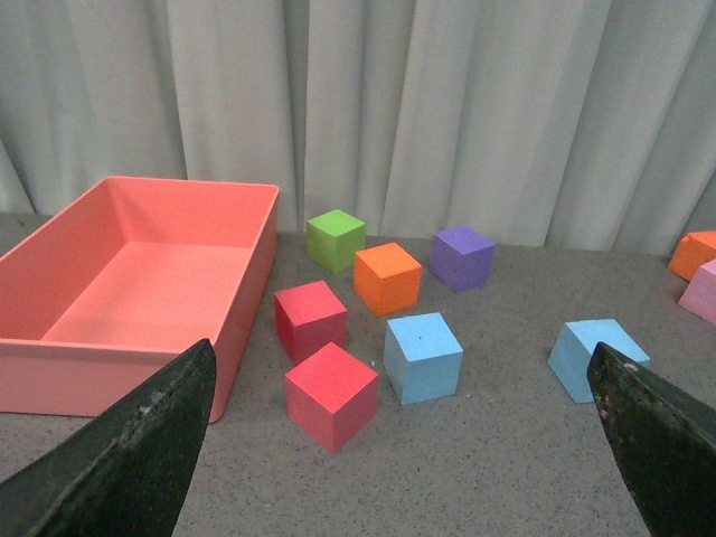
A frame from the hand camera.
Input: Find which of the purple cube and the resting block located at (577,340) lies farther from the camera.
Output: The purple cube
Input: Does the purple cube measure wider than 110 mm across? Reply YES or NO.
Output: NO
